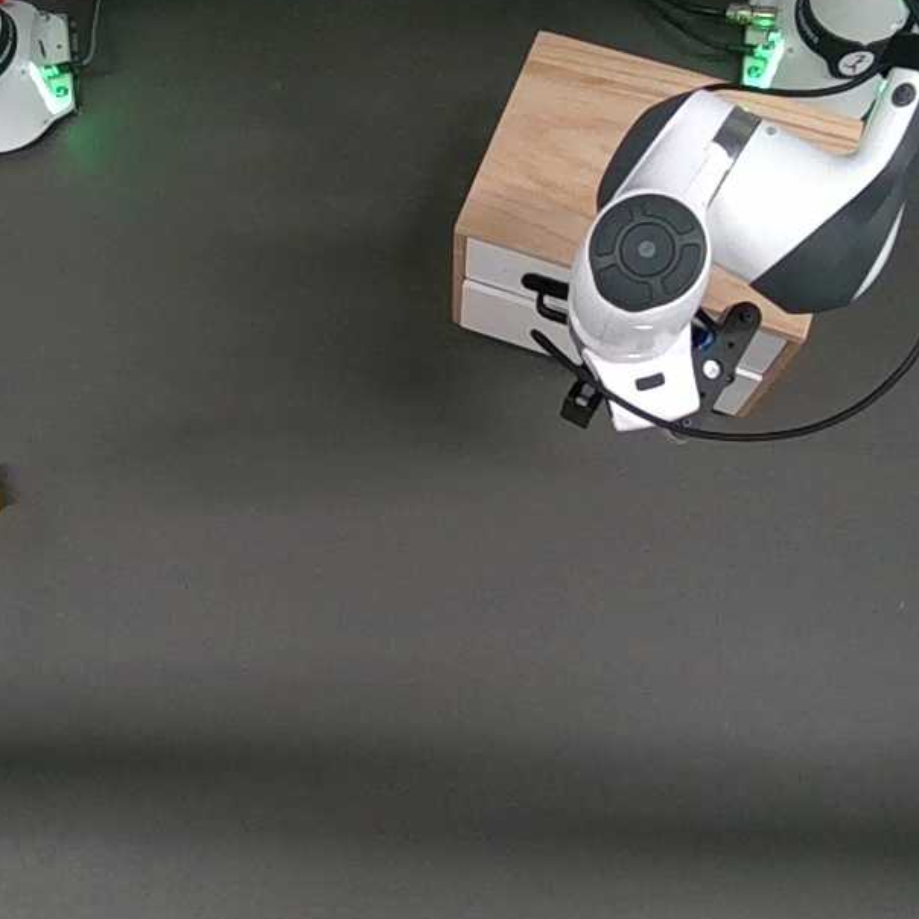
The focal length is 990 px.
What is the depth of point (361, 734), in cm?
100.1
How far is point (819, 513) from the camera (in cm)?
105.7
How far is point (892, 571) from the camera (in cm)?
103.4
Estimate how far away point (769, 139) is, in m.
0.614
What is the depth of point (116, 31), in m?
1.325
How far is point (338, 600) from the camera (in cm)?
105.1
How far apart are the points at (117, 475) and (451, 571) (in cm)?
38.7
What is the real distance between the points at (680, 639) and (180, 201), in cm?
77.8
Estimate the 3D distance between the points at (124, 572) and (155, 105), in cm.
61.1
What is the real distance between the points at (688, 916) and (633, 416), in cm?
53.0
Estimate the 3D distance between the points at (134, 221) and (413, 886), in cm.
81.7
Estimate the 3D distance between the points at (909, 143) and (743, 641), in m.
0.577
